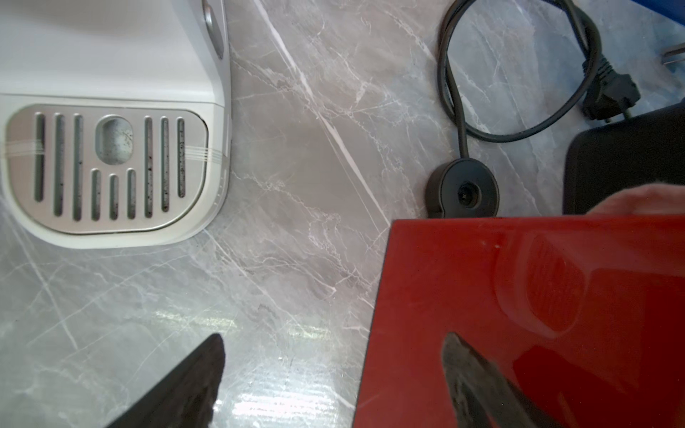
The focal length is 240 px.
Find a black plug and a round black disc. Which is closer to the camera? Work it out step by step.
Black plug: pixel (612, 95), depth ≈ 23.2 cm
Round black disc: pixel (462, 193), depth ≈ 20.3 cm
Depths: 20.3 < 23.2
Closer: round black disc
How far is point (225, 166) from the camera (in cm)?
16.5
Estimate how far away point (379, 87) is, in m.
0.209
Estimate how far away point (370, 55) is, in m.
0.210
